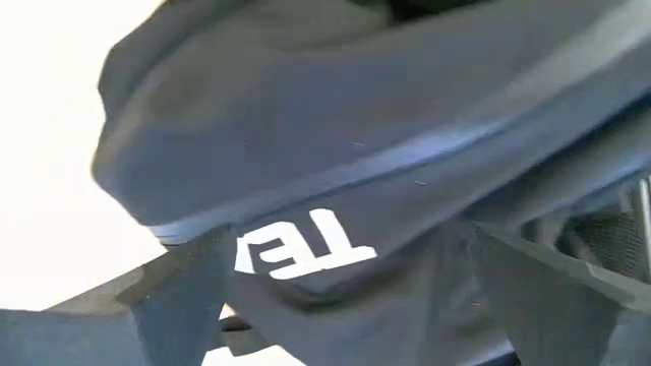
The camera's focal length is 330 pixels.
[request] How far from the camera would you say the spot at (x=32, y=80) is? Use metres.
[reply] Somewhere near 0.261 meters.
[request] How far does the spot at (x=485, y=252) lie from the point of view of this shot? Use metres.
[reply] Looks like 0.096 meters.
[request] Estimate how far from the lens the spot at (x=56, y=60) is. Use metres.
[reply] 0.262 meters, roughly.
[request] I'm wondering how far the spot at (x=556, y=299) is from the spot at (x=35, y=43). Use metres.
[reply] ~0.363 meters
